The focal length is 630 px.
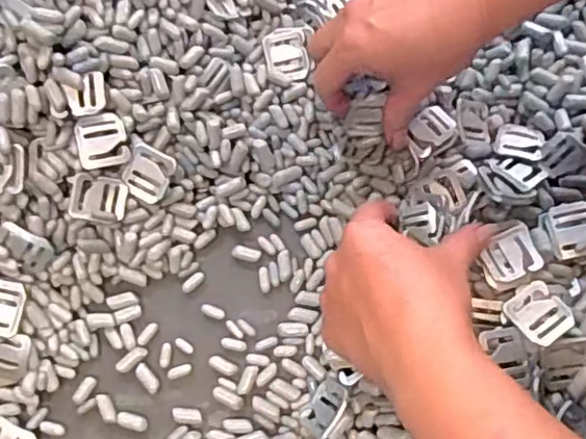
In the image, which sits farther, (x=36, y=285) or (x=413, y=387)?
(x=36, y=285)

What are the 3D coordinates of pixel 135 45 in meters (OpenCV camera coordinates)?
(-0.103, -0.115, 0.412)

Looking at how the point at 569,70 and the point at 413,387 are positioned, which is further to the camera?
the point at 569,70

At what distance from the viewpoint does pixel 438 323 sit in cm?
29.1

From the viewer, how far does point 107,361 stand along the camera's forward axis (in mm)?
422

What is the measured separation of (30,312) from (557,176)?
14.21 inches

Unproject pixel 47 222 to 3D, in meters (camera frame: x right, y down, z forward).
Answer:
(-0.159, 0.002, 0.406)

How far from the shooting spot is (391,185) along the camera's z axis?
42.8 centimetres

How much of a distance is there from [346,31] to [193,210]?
0.16 meters

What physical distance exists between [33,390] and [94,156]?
15.6 centimetres

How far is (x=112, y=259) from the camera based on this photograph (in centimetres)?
42.2

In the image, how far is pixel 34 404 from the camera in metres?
0.41

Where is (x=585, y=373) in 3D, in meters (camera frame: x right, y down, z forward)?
(0.176, 0.093, 0.376)

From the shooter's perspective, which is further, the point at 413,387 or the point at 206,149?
the point at 206,149

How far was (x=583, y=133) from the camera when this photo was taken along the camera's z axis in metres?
0.43

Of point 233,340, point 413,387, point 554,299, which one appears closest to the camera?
point 413,387

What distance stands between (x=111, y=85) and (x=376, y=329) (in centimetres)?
23.5

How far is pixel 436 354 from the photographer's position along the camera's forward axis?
0.924 ft

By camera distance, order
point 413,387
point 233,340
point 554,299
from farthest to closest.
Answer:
1. point 233,340
2. point 554,299
3. point 413,387

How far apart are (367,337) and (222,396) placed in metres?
0.14

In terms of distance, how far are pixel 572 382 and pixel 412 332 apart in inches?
5.92

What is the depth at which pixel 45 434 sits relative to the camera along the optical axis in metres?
0.41

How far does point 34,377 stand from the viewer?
408 millimetres
